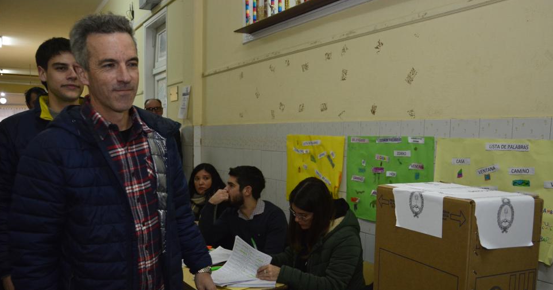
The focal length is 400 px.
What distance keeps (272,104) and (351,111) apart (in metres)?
0.91

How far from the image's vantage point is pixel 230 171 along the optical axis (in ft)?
9.59

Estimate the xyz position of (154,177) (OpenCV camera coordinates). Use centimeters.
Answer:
(-39, 10, 127)

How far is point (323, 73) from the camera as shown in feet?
8.95

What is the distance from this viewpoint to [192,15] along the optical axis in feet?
13.8

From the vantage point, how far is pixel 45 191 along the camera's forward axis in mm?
1084

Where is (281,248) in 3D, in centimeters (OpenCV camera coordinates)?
(3, 69, 265)

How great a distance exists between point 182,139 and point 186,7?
1461 millimetres

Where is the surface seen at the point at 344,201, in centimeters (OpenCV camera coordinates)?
(38, 31, 220)

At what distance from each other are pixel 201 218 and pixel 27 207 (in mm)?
2002

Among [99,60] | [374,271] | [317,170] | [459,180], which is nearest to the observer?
[99,60]

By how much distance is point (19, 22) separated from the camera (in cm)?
783

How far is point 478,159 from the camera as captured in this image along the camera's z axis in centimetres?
180

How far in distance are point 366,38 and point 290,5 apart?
0.77 metres

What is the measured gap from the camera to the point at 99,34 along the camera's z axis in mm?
1190

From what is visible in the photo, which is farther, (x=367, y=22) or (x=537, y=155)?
(x=367, y=22)

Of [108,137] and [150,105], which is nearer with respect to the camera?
[108,137]

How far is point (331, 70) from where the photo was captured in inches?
104

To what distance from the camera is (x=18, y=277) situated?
109 cm

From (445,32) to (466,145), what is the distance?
22.3 inches

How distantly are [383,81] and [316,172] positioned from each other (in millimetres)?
799

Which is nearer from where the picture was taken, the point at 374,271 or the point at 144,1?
the point at 374,271

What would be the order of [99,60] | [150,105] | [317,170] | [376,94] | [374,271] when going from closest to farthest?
[99,60], [374,271], [376,94], [317,170], [150,105]
